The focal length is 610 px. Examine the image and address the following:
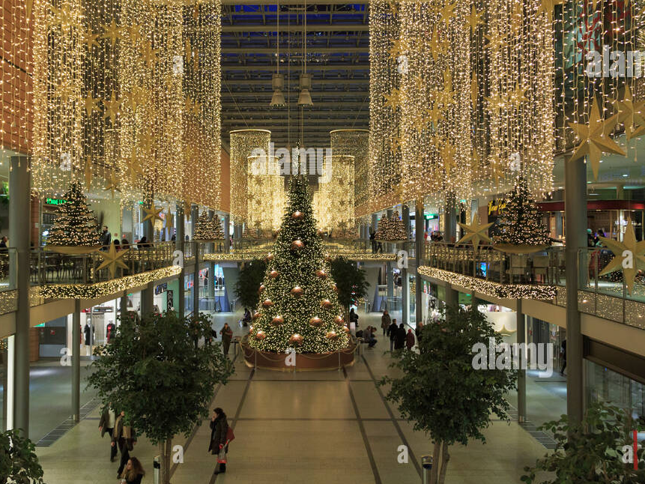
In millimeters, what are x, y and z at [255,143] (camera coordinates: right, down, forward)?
(-3510, -5180, 31470)

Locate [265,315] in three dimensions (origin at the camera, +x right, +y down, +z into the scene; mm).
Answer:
(-1733, 2183, 18475)

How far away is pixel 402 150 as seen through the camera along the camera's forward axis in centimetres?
1556

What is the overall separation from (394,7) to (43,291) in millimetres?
10136

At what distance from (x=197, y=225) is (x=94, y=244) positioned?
14110 mm

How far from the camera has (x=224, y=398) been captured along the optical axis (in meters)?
14.8

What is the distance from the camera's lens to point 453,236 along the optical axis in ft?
67.8

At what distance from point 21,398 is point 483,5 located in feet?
41.0

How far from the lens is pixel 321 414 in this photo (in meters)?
13.5

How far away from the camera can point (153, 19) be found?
1220 centimetres

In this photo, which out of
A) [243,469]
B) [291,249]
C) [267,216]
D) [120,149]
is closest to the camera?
[243,469]

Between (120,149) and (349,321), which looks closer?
(120,149)

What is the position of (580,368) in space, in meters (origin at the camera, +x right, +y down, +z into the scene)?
(4.39, 2.15, 10.82)

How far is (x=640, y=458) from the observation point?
405cm

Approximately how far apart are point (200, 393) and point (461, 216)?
19285mm

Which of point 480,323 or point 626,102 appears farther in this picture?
point 480,323

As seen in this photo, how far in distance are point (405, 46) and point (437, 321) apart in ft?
22.1

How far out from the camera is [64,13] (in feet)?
27.8

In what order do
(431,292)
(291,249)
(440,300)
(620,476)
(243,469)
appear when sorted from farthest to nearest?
(431,292) → (440,300) → (291,249) → (243,469) → (620,476)

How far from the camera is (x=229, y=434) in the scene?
10.0 meters

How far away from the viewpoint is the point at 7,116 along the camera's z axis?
9.88 m

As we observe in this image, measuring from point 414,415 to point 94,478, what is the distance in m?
5.34

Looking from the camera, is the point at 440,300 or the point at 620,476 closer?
the point at 620,476
